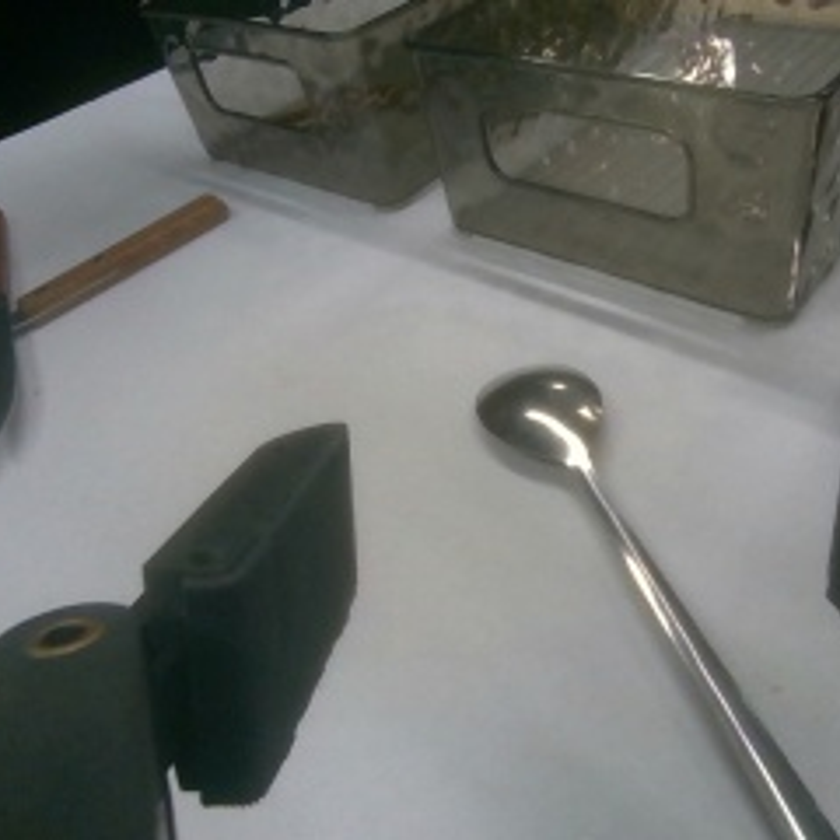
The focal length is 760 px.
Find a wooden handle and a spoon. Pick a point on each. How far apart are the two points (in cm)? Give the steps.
Wooden handle: pixel (99, 271), depth ≈ 32.8 cm
Spoon: pixel (537, 404), depth ≈ 23.9 cm
Difference across the image ≈ 19.7 cm
Depth difference = 32.8 − 23.9 = 8.9 cm
Distance = √(difference across the image² + depth difference²) = √(19.7² + 8.9²) = 21.6 cm
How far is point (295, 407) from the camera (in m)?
0.257
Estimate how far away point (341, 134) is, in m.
0.326
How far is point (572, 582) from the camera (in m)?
0.194
